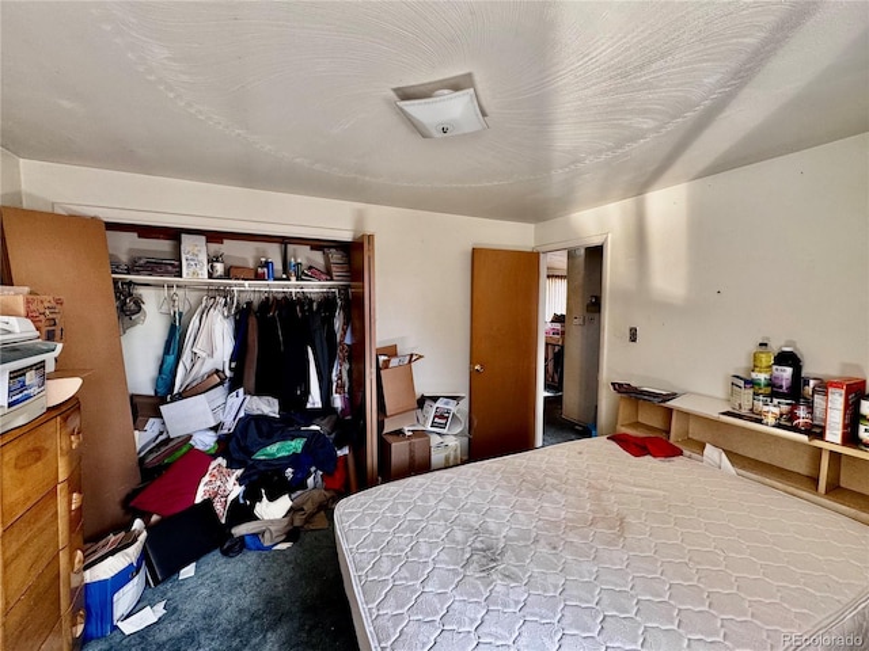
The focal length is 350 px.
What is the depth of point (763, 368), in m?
1.800
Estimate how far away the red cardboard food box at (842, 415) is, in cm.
147.7
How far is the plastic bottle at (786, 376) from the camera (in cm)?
169.7
